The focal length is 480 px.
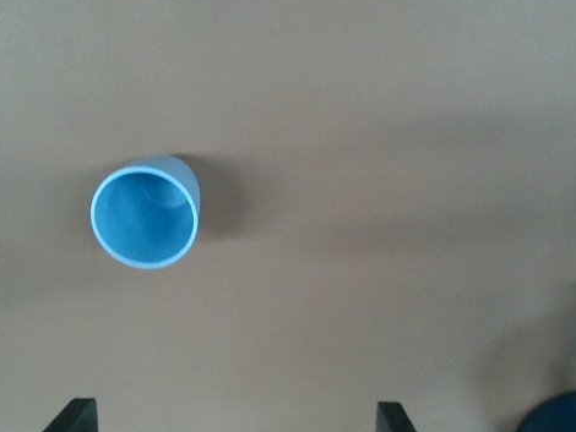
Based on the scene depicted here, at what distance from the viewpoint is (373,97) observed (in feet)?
1.430

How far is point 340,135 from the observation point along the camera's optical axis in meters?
0.445

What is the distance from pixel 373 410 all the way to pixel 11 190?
458mm

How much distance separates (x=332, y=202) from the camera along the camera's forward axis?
0.466 metres

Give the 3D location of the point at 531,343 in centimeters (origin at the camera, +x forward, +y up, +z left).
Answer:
(53.6, -14.4, -27.5)

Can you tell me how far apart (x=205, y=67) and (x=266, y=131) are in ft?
0.252

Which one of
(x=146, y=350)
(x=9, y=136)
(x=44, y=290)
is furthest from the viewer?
(x=146, y=350)

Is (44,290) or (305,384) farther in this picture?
(305,384)

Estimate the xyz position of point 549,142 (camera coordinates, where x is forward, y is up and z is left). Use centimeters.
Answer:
(46.1, 7.0, -24.9)

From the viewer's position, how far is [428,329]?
20.49 inches

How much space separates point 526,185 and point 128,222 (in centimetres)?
38.0

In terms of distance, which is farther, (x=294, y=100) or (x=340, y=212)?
(x=340, y=212)

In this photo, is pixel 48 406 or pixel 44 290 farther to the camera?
pixel 48 406

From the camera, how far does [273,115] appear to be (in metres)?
0.435

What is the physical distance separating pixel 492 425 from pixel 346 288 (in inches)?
10.74

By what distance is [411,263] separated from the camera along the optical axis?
1.617 ft

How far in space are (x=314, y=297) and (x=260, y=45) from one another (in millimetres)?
253

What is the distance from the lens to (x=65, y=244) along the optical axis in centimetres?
46.1

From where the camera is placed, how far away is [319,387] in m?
0.537

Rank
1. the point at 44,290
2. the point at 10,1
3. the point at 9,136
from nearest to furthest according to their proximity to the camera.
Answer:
the point at 10,1, the point at 9,136, the point at 44,290

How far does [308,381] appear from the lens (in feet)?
1.750

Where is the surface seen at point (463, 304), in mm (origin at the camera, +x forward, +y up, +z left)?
(513, -96, -190)

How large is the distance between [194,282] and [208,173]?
116 millimetres
